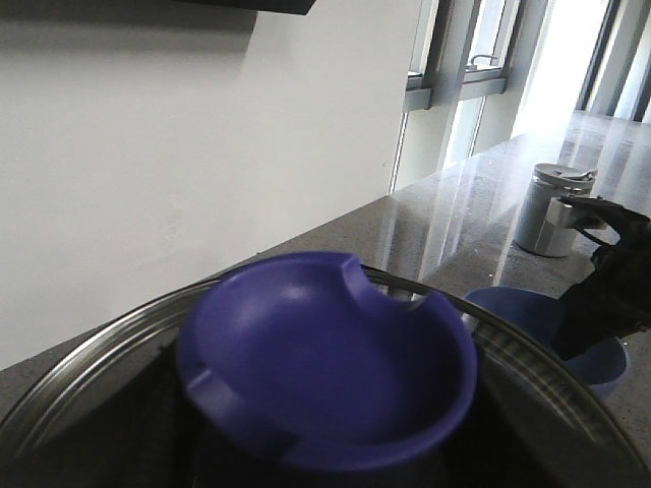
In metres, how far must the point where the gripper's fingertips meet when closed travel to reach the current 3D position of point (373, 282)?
0.081

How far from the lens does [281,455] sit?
0.073 m

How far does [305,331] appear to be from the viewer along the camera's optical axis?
105mm

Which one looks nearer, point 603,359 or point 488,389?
point 488,389

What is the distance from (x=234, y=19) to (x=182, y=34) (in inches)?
2.59

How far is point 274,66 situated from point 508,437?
0.527 meters

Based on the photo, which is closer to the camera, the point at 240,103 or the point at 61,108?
the point at 61,108

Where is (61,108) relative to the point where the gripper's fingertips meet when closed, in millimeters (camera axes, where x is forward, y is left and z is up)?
(271, 202, 121)

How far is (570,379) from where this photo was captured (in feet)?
0.594

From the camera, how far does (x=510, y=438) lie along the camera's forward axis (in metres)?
0.090

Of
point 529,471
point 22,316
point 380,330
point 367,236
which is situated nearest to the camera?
point 529,471

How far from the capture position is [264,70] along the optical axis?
0.553 metres

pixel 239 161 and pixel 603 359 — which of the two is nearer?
pixel 603 359

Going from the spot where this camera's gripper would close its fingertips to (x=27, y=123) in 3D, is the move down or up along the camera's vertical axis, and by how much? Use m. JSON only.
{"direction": "up", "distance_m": 0.106}

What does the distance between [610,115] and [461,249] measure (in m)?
1.847

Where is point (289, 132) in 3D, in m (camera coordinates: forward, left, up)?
(0.623, 0.046, 0.113)

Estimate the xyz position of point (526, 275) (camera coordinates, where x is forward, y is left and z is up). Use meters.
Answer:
(0.697, -0.277, -0.071)

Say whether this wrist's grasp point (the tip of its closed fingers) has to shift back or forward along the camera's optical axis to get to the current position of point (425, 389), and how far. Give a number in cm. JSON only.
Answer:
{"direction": "back", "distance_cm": 2.4}

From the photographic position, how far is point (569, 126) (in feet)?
5.816

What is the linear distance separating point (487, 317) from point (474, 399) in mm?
106

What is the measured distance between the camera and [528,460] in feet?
0.275

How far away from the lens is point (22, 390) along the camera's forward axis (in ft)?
1.318

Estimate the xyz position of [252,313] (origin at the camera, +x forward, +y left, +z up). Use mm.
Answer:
(105, 15, -19)

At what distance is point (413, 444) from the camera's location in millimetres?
76

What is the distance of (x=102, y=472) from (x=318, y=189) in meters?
0.654

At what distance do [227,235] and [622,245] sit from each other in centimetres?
40.2

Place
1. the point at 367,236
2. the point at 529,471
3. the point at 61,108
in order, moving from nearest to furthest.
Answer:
the point at 529,471
the point at 61,108
the point at 367,236
